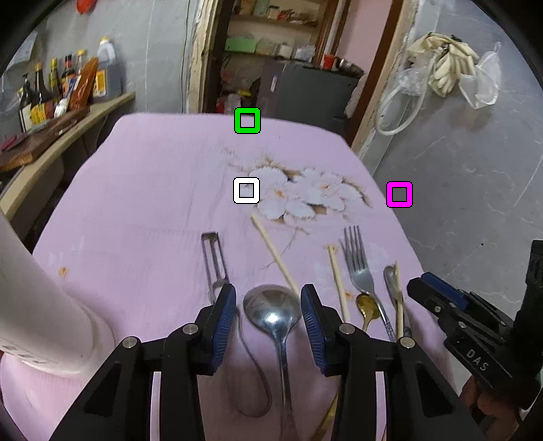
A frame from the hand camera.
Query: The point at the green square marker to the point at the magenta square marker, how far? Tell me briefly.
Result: Around 69.6 cm, point to point.
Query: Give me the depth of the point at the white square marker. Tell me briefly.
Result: Around 24.0 cm.
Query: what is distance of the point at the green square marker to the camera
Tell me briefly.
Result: About 36.5 cm.
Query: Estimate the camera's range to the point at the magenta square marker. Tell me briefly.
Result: Approximately 73.6 cm.
